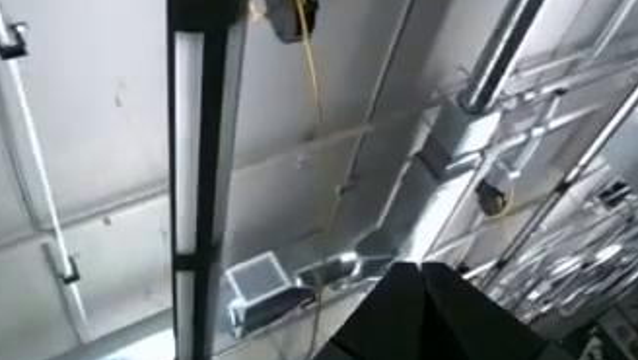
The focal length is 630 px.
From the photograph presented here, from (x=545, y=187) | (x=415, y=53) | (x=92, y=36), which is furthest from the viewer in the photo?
(x=545, y=187)

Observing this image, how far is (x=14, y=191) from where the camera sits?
110.25 inches

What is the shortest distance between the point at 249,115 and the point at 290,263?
171.7cm

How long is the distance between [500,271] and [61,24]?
447.9 centimetres

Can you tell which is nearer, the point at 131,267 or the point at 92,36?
the point at 92,36

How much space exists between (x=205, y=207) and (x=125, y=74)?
780 mm

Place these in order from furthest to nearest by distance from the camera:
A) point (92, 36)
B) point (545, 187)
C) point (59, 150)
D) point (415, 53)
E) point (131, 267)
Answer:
point (545, 187), point (131, 267), point (415, 53), point (59, 150), point (92, 36)

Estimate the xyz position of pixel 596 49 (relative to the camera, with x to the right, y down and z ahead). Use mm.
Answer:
(1734, -814, 3831)

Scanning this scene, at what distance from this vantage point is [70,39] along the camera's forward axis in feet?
7.606

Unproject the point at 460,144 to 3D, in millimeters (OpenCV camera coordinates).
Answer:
(866, -214, 3818)

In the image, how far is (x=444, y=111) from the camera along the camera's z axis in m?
3.800

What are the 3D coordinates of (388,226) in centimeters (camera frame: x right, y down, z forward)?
(53.3, 35.6, 480.2)

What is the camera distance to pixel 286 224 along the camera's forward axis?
4.114m

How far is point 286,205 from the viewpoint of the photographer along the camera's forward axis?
393.2cm

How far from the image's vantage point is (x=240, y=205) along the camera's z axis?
12.074 feet

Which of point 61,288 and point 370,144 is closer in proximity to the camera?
point 61,288

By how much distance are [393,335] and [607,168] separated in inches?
218.58

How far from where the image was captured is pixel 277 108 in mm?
3144

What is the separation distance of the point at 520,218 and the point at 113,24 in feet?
12.704

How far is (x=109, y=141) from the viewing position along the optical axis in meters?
2.812

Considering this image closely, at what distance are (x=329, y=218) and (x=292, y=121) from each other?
1.187m

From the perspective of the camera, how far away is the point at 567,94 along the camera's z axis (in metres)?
4.073

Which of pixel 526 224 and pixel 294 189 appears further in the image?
pixel 526 224
